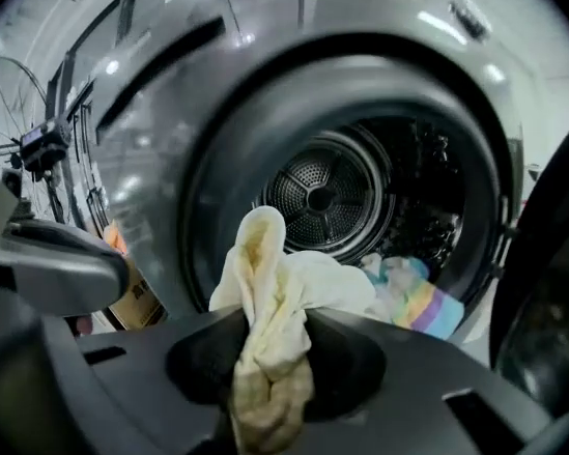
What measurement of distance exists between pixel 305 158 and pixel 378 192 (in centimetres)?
30.6

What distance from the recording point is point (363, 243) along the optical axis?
0.596 m

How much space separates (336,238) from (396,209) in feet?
0.858

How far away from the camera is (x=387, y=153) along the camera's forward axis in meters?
0.473

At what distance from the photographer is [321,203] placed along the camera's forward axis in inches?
23.24

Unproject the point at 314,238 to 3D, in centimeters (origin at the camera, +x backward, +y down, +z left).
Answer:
(-63.0, 4.6, -12.2)

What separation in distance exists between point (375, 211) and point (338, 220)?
0.150 meters

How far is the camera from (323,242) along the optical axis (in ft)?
2.070

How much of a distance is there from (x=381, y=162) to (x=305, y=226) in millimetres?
375

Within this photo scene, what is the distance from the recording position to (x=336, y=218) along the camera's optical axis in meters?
0.602

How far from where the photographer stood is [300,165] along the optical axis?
1.818 feet

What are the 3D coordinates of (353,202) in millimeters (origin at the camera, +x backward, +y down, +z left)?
(-579, -97, -269)

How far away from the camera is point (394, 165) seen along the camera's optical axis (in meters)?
0.478

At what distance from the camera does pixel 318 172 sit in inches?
22.02
